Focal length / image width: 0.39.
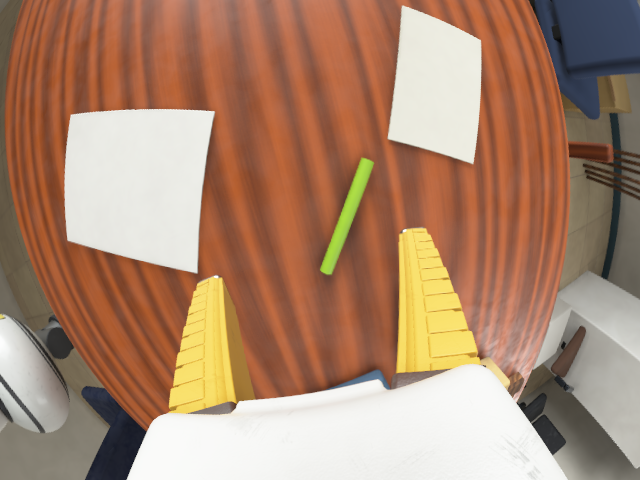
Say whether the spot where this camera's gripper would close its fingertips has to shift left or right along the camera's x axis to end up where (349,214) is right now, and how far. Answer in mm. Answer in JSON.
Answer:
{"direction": "right", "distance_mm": 38}

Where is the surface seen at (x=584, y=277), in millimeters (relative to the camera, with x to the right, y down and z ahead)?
(2456, 348, 1349)

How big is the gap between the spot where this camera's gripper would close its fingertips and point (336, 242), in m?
0.120

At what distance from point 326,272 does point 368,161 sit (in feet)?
0.447

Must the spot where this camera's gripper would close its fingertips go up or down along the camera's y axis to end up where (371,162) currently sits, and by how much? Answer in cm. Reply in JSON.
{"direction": "up", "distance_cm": 10.6}

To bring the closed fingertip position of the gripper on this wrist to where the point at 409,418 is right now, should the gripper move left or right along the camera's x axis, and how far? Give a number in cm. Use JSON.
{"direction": "right", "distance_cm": 2.1}

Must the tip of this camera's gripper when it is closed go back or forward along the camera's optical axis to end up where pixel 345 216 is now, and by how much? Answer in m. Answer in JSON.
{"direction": "forward", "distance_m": 0.109}

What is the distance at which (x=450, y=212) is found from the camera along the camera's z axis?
0.301 m

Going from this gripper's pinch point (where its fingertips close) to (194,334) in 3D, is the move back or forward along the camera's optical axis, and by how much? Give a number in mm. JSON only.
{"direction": "back", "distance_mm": 72}

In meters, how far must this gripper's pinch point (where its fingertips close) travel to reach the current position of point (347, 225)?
0.123

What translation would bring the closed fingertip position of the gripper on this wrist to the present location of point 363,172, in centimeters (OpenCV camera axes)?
(5.2, -9.5, 9.5)

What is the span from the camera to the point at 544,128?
0.273 m

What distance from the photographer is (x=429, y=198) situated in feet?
0.961

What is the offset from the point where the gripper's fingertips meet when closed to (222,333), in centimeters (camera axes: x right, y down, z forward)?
(-3.7, 1.9, -7.1)

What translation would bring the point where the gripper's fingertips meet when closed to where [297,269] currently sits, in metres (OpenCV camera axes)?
(-0.023, 0.015, 0.138)

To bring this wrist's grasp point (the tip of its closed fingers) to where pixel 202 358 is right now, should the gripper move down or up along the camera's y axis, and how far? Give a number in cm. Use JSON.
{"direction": "down", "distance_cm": 2.3}

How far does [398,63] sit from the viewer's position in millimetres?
237

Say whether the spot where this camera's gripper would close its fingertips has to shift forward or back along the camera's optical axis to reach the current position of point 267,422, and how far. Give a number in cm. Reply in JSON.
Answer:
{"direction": "back", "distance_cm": 12.7}

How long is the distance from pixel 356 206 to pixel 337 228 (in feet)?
0.108
